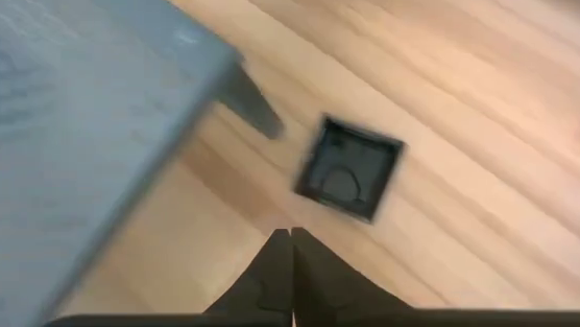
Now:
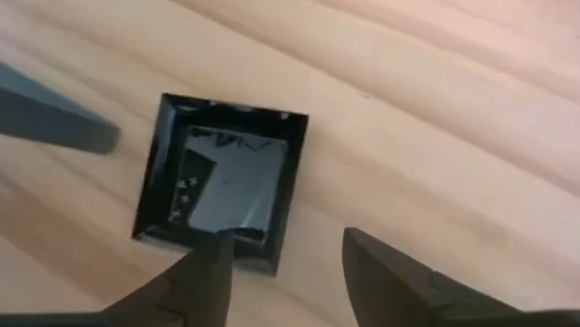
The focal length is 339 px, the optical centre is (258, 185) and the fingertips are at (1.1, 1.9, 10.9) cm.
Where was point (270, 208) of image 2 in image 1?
[370, 189]
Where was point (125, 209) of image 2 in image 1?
[283, 176]
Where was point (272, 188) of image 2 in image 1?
[374, 179]
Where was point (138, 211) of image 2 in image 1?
[295, 180]
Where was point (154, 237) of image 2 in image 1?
[302, 195]
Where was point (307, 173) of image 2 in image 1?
[396, 174]
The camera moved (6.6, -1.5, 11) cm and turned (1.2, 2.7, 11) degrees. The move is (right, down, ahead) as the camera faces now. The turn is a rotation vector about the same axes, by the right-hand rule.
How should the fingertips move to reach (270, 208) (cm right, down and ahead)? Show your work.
In image 1: (370, 189)
Lens distortion: small
Corrected for the turn = (370, 189) rotated by (-1.2, -2.7, -11) degrees = (352, 176)
Shift in x = 352 − 270 = 82 px
Pixels from centre = 352 − 258 = 94 px
Depth = (focal length × move right − pixels from centre × move ahead) ÷ shift = (339 × 6.6 − 94 × 11) ÷ 82 = (2237.4 − 1034) ÷ 82 = 1203.4 ÷ 82 = 14.7 cm
Right of the camera = (x − centre x) × depth ÷ focal length = (270 − 258) × 14.7 ÷ 339 = 0.5 cm
Down from the camera = (y − centre y) × depth ÷ focal length = (208 − 185) × 14.7 ÷ 339 = 1.0 cm
Offset = (right, down, depth) − fingertips = (0.5, 1.0, 14.7) − (1.1, 1.9, 10.9) = (-0.6, -0.9, 3.8) cm
Would closing now pinch that exact spot? no
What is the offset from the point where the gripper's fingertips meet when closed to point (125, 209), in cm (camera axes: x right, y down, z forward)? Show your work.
In image 1: (283, 176)
Lens distortion: small
Corrected for the turn = (283, 176) rotated by (-1.2, -2.7, -11) degrees = (266, 180)
Shift in x = 266 − 125 = 141 px
Pixels from centre = 266 − 258 = 8 px
Depth = (focal length × move right − pixels from centre × move ahead) ÷ shift = (339 × 6.6 − 8 × 11) ÷ 141 = (2237.4 − 88) ÷ 141 = 2149.4 ÷ 141 = 15.2 cm
Right of the camera = (x − centre x) × depth ÷ focal length = (125 − 258) × 15.2 ÷ 339 = -6.0 cm
Down from the camera = (y − centre y) × depth ÷ focal length = (209 − 185) × 15.2 ÷ 339 = 1.1 cm
Offset = (right, down, depth) − fingertips = (-6.0, 1.1, 15.2) − (1.1, 1.9, 10.9) = (-7.1, -0.8, 4.3) cm
Would closing now pinch that exact spot? no
